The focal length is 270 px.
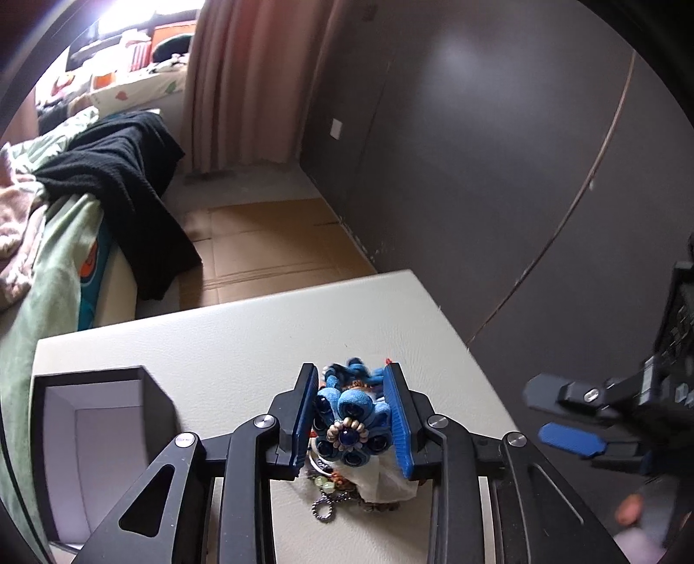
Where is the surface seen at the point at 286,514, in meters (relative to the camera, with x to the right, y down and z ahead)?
(-0.039, 0.134, 0.126)

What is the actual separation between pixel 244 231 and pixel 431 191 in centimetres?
70.6

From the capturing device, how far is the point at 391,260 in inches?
34.84

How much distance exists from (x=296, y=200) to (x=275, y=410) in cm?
124.8

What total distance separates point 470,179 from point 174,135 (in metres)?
1.352

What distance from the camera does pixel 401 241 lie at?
0.818m

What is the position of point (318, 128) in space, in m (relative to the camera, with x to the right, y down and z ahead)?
(-0.157, -0.888, 1.158)

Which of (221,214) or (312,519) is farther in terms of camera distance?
(221,214)

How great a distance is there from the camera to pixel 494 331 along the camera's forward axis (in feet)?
1.867

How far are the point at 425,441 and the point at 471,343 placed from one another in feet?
2.101

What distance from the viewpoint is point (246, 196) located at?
1.139 meters

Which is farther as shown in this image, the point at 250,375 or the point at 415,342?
the point at 415,342

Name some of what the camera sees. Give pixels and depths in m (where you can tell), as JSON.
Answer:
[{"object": "black garment", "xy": [117, 187]}, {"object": "dark wall", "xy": [477, 174], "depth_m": 0.518}, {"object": "open dark box", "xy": [100, 416]}, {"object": "white table", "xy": [217, 338], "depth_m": 0.196}, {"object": "blue flower ornament", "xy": [347, 416], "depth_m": 0.093}]

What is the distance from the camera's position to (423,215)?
2.329 ft

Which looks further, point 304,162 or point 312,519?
point 304,162

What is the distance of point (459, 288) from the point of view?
25.43 inches

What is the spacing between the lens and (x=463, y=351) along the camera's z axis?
0.239 m

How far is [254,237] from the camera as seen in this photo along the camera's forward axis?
95.7 centimetres
